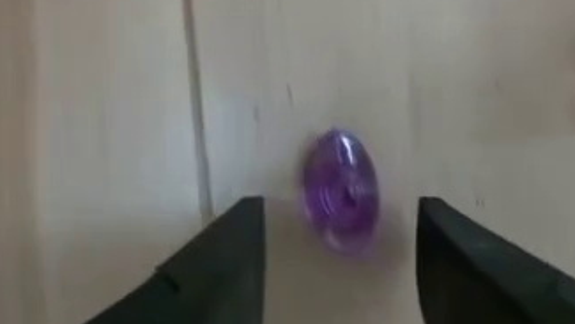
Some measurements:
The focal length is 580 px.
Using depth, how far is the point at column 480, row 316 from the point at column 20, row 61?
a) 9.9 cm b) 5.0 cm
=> a)
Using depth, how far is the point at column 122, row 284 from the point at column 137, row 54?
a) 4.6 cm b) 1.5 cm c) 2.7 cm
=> a)
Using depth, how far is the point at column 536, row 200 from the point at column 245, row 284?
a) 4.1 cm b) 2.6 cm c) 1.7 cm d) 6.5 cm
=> d)
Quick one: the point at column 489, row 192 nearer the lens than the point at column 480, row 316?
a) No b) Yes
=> a)
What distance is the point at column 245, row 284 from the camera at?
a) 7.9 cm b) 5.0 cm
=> a)
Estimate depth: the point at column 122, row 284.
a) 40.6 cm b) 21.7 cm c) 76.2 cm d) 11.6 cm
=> d)
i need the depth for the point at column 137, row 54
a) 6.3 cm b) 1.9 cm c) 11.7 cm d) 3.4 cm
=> c)
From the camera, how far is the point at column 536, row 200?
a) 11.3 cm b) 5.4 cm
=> a)
